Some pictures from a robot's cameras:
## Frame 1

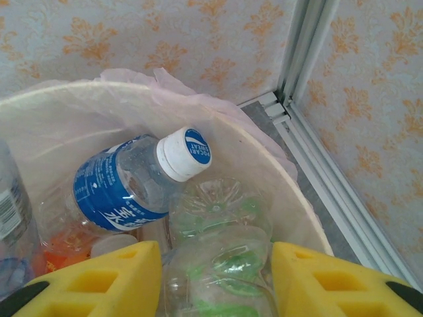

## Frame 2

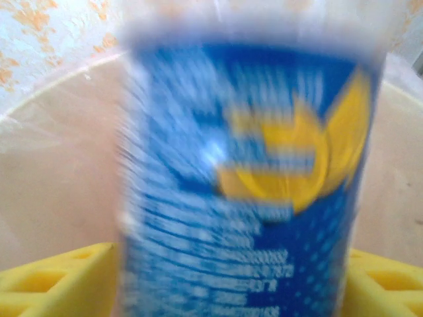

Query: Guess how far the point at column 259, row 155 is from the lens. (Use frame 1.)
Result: 0.134 m.
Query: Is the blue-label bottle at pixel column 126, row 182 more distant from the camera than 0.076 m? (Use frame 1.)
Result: Yes.
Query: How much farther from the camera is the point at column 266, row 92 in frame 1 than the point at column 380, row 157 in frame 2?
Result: 0.335 m.
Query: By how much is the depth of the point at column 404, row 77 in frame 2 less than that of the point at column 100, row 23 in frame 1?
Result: 0.110 m.
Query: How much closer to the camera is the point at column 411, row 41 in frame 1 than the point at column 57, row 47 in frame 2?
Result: 0.041 m.
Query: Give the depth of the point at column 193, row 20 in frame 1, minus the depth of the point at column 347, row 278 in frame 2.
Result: 0.239 m.
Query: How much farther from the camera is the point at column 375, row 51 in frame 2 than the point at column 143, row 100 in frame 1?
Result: 0.188 m.
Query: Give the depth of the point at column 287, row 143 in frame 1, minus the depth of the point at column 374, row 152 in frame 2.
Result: 0.284 m.
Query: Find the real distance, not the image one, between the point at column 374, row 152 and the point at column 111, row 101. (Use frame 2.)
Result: 0.187 m.
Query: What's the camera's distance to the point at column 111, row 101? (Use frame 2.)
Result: 0.182 m.
